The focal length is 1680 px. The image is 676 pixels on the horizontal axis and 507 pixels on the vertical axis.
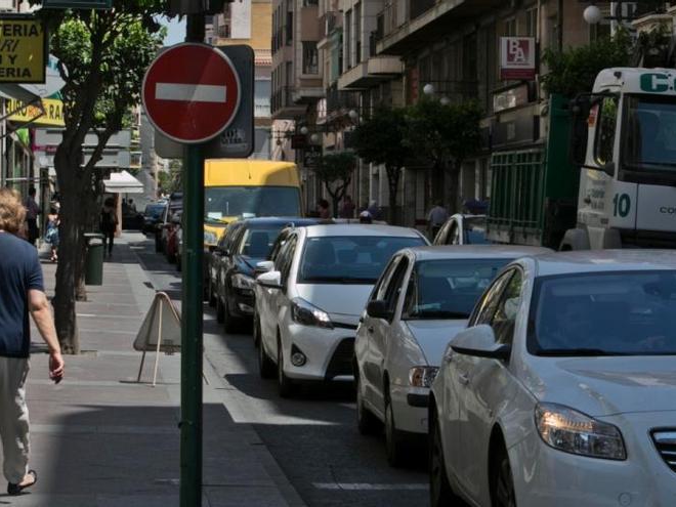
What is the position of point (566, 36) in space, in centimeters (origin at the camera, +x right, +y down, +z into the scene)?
(535, -508, 3932)

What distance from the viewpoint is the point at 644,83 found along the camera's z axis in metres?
16.2

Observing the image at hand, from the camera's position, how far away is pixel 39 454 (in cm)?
1132

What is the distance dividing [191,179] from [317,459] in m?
4.57

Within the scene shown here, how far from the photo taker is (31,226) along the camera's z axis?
38818mm

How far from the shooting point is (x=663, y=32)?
2545 cm

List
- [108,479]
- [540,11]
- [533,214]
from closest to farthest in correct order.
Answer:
[108,479], [533,214], [540,11]

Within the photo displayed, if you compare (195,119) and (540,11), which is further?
(540,11)

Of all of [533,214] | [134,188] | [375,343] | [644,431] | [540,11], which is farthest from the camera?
[134,188]

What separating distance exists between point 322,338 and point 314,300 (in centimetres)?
61

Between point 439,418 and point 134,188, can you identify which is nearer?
point 439,418

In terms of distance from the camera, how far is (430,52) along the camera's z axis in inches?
2226

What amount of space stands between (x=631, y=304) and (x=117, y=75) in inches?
855

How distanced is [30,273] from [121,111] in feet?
62.0

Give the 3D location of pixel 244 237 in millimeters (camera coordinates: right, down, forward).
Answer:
(-1442, -252, 25951)

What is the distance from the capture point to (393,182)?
190 feet

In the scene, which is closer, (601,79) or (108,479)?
(108,479)

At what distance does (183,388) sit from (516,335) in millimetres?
1644

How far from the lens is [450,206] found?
51.4 m

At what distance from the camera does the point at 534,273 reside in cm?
832

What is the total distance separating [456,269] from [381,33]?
165ft

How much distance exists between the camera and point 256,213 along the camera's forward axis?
34.8 metres

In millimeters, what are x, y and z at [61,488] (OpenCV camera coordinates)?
(-1636, 1390, 10015)
